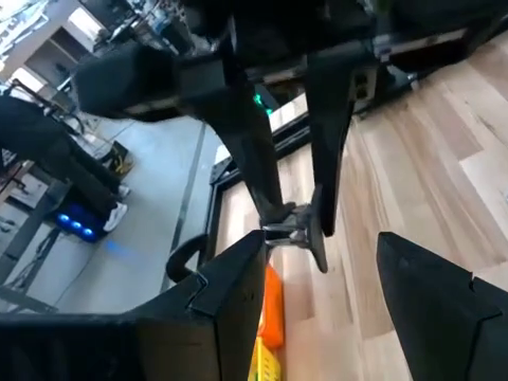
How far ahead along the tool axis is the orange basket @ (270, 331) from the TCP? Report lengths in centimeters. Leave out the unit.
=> 21.7
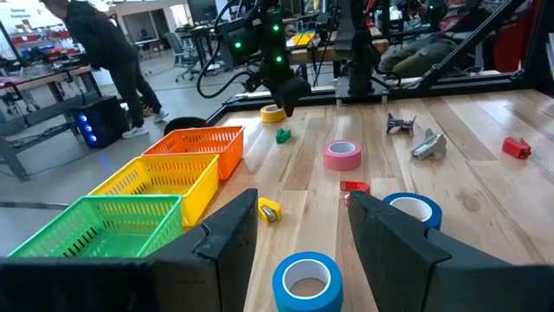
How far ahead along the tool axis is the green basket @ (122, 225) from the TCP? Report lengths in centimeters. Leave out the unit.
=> 21.7
